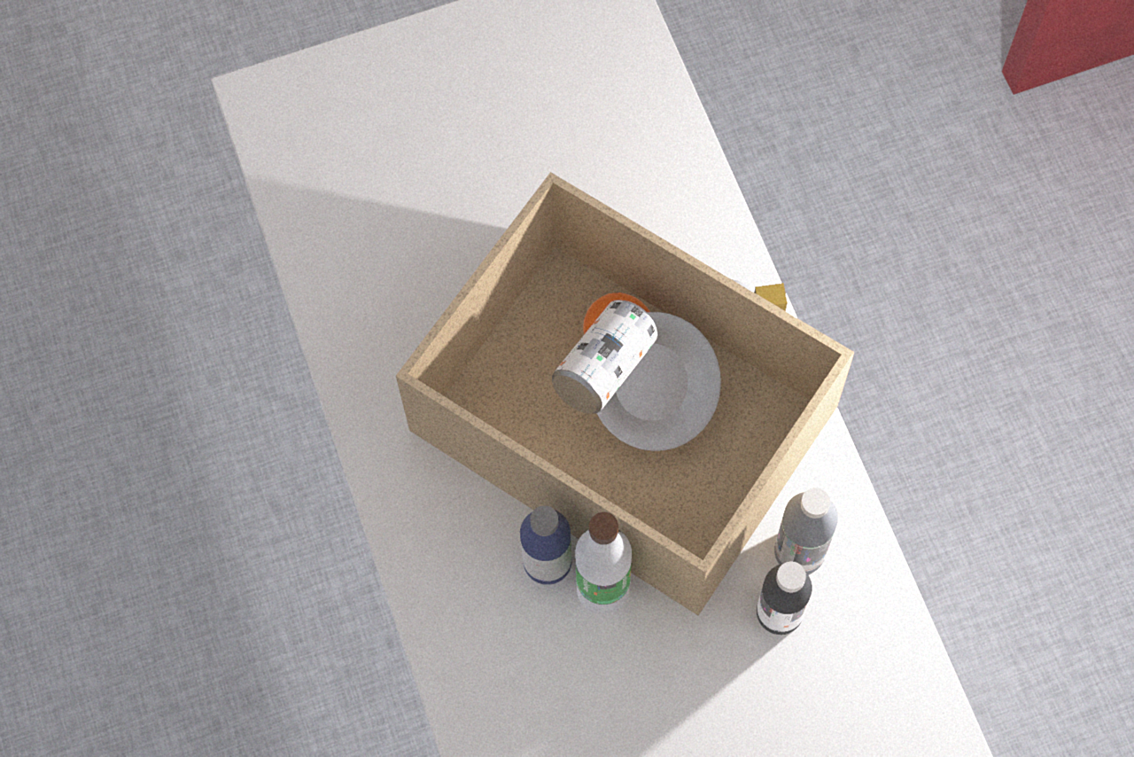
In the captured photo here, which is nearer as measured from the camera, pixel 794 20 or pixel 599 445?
pixel 599 445

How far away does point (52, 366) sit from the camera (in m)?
3.18

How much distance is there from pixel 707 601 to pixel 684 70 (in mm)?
690

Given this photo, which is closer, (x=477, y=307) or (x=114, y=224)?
(x=477, y=307)

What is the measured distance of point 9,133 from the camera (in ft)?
10.95

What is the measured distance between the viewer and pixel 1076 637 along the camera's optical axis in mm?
2985

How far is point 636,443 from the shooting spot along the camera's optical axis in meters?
2.24

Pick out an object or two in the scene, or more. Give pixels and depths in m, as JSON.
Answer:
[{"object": "plate", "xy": [666, 389], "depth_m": 2.270}]

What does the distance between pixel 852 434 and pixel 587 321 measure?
0.95m

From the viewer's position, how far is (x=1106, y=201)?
3.26 m

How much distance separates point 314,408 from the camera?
123.74 inches

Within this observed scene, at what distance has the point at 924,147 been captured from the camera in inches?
130.04

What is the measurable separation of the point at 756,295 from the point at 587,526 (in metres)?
0.32

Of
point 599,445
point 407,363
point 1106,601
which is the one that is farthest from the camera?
point 1106,601

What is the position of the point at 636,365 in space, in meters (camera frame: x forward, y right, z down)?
(2.262, 0.080, -0.015)

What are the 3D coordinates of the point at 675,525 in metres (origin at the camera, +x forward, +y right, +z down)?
(2.252, 0.124, 0.167)

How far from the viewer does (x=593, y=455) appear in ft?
7.50

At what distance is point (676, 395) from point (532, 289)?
0.23 metres
